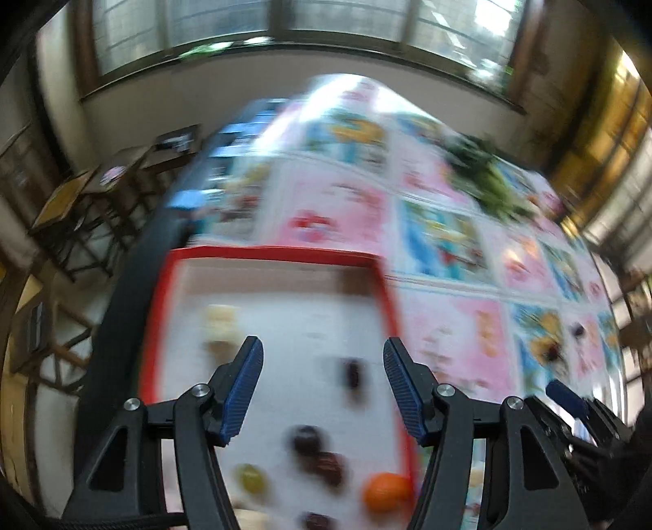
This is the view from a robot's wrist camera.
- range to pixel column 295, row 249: 22.3 cm
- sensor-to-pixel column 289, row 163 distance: 29.0 cm
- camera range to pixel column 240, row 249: 21.6 cm
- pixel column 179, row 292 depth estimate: 21.1 cm
